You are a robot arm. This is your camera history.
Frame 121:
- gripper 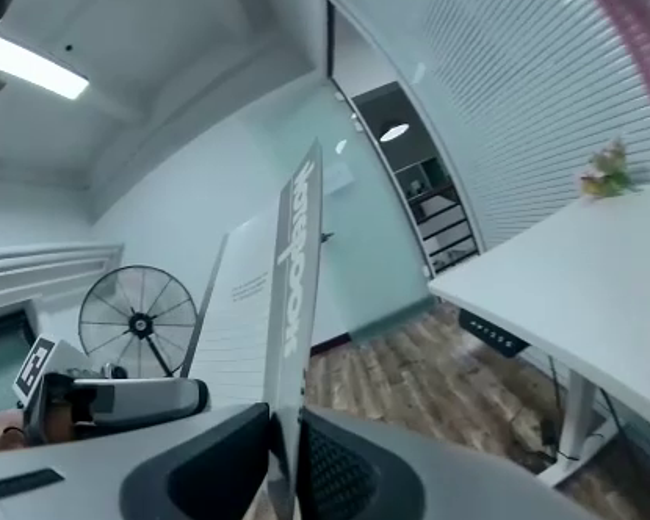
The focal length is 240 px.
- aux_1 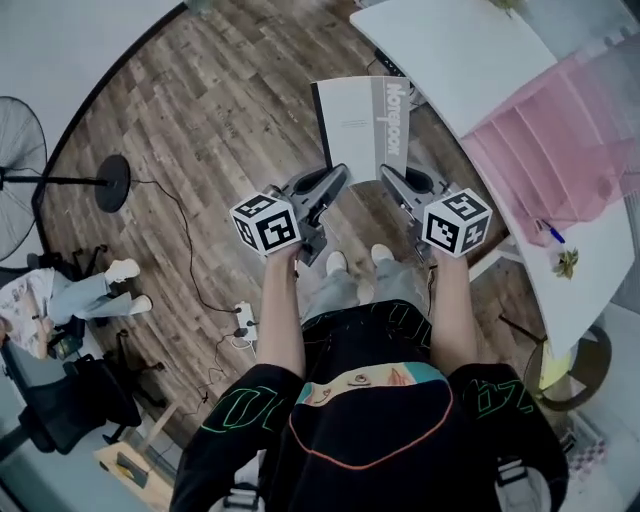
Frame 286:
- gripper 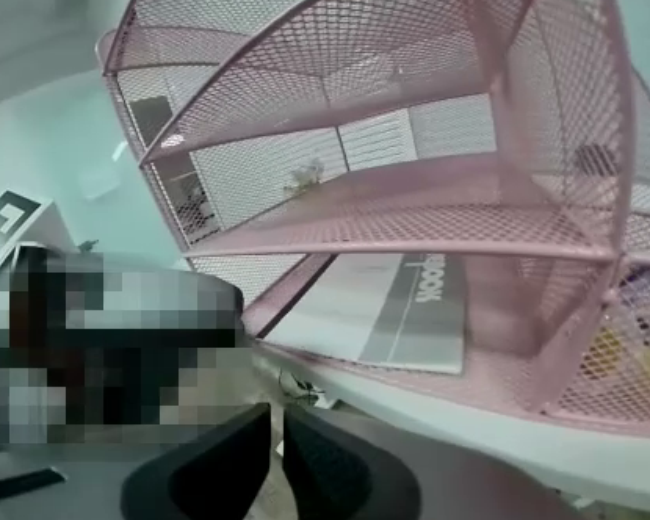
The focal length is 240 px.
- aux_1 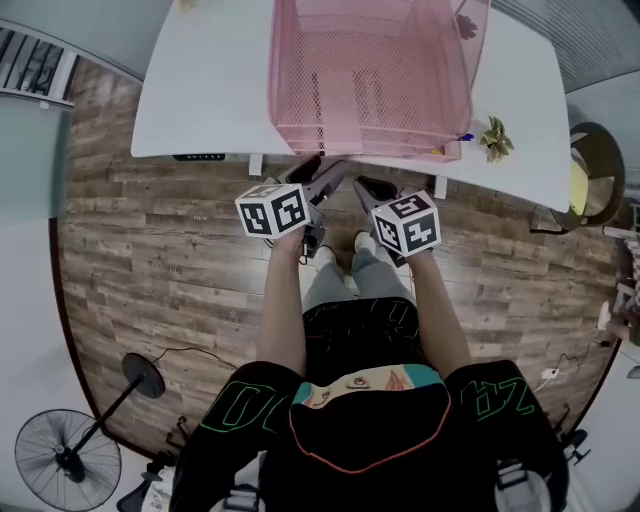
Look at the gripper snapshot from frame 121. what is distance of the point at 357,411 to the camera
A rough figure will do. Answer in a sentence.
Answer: Looking through the camera, the point at 357,411 is about 4 ft away.
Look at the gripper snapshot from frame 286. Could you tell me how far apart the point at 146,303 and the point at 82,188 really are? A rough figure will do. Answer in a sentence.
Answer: The point at 146,303 and the point at 82,188 sit about 7 ft from each other.
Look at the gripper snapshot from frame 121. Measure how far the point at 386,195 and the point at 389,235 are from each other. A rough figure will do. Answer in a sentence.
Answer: Measured in 3D, the distance from the point at 386,195 to the point at 389,235 is 1 ft.
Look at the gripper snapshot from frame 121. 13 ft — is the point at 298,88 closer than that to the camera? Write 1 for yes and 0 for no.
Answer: 1
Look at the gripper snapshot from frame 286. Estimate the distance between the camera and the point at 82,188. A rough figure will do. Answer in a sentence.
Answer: The camera's distance to the point at 82,188 comes out to 4 ft.
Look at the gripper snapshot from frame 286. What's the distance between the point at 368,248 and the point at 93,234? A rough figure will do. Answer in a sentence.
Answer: Between the point at 368,248 and the point at 93,234, the distance is 7 ft.
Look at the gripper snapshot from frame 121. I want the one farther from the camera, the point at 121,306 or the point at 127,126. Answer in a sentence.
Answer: Between the point at 121,306 and the point at 127,126, the greater distance from the camera belongs to the point at 127,126.
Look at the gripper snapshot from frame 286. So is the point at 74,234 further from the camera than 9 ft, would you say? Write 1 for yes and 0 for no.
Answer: 0
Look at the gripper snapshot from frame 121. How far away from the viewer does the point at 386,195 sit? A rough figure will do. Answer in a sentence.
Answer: The z-distance from the camera to the point at 386,195 is 6 ft.
